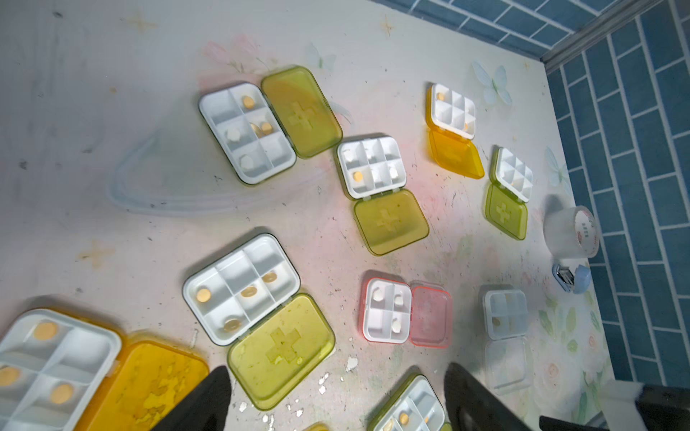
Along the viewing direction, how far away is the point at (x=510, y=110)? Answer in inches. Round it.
The camera is 19 in from the point at (x=510, y=110).
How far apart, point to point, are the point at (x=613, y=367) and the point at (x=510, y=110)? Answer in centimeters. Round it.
I'd say 58 cm.
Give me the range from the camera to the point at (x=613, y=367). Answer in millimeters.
542 mm, roughly.
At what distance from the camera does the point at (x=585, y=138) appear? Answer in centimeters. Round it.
Its depth is about 56 cm.
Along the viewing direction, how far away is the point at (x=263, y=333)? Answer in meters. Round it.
0.25 m or so.
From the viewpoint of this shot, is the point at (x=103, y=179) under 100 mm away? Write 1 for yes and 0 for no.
0
